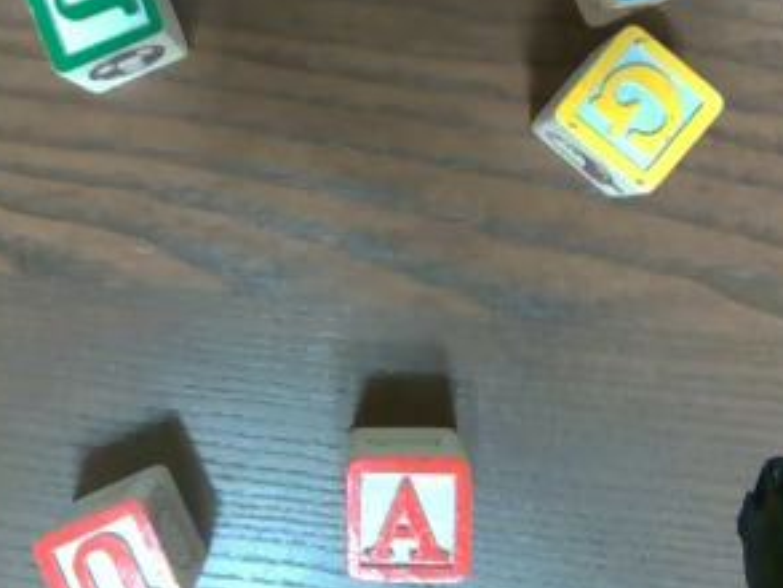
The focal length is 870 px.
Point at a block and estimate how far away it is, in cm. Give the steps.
Location: (632, 110)
Edge pixels: (579, 72), (679, 159)
Apparent span = sqrt((679 - 579)**2 + (159 - 72)**2) = 133 px
Actual span ~ 3.2 cm
Depth = focal length * actual span / apparent span = 870 * 3.2 / 133 = 20.9 cm
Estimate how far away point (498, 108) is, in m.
0.24
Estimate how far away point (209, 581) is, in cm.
24.0
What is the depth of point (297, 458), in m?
0.24
